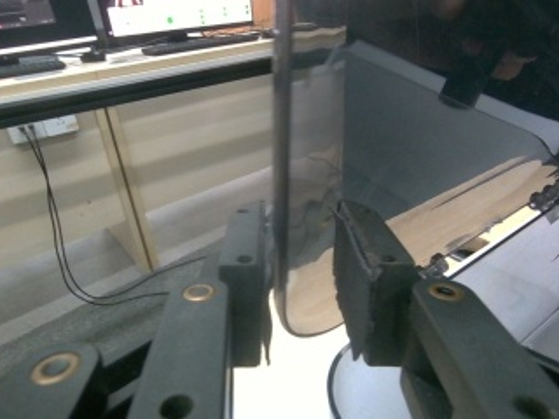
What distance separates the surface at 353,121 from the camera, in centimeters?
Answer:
11.9 centimeters
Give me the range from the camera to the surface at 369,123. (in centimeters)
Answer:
12.5 centimeters
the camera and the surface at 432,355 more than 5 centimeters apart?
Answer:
yes
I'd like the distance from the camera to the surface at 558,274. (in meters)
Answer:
0.228 meters
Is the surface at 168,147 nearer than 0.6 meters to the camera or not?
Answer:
no
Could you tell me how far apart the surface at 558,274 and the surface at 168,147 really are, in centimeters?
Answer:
122.7 centimeters
